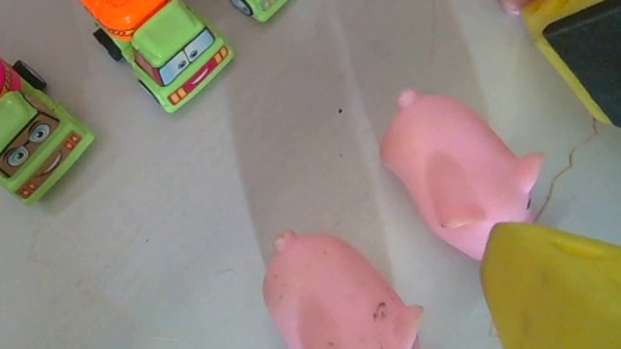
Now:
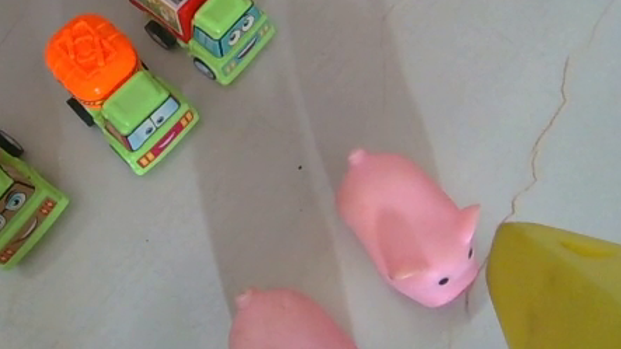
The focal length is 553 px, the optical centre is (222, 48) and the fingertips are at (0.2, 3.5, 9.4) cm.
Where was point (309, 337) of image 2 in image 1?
[351, 284]
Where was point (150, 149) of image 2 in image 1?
[182, 85]
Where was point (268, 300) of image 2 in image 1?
[307, 245]
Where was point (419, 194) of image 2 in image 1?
[475, 139]
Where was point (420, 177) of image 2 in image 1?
[475, 122]
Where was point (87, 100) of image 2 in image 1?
[116, 29]
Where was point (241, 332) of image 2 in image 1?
[278, 277]
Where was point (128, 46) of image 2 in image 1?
out of view
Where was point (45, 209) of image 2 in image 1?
[70, 144]
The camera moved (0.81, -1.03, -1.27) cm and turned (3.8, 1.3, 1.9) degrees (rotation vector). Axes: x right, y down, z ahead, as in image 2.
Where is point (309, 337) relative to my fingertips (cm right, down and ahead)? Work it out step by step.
Match in image 1: (351, 284)
Lens distortion: small
Corrected for the turn = (351, 284) rotated by (-3.8, -1.3, -1.9) degrees = (350, 323)
Disparity in x = 350 - 309 = 41 px
Pixels from centre = 350 - 222 = 128 px
Depth = (focal length · move right - pixels from centre · move ahead) / disparity = (553 · 0.81 - 128 · (-1.27)) / 41 = (447.93 - (-162.56)) / 41 = 610.49 / 41 = 14.9 cm
Right of the camera = (x - centre x) · depth / focal length = (309 - 222) · 14.9 / 553 = 2.3 cm
Down from the camera = (y - centre y) · depth / focal length = (337 - 48) · 14.9 / 553 = 7.8 cm
Offset = (right, down, depth) - fingertips = (2.3, 7.8, 14.9) - (0.2, 3.5, 9.4) = (2.1, 4.3, 5.5) cm
Between the fingers? no
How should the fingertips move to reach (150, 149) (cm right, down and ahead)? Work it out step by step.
Match in image 1: (182, 85)
Lens distortion: small
Corrected for the turn = (182, 85) rotated by (-3.8, -1.3, -1.9) degrees = (171, 124)
Disparity in y = 124 - 149 = -25 px
Pixels from centre = 124 - 48 = 76 px
Depth = (focal length · move down - pixels from centre · move ahead) / disparity = (553 · (-1.03) - 76 · (-1.27)) / (-25) = (-569.59 - (-96.52)) / (-25) = -473.07 / (-25) = 18.9 cm
Right of the camera = (x - centre x) · depth / focal length = (150 - 222) · 18.9 / 553 = -2.5 cm
Down from the camera = (y - centre y) · depth / focal length = (149 - 48) · 18.9 / 553 = 3.5 cm
Offset = (right, down, depth) - fingertips = (-2.5, 3.5, 18.9) - (0.2, 3.5, 9.4) = (-2.7, 0.0, 9.5) cm
Between the fingers? no
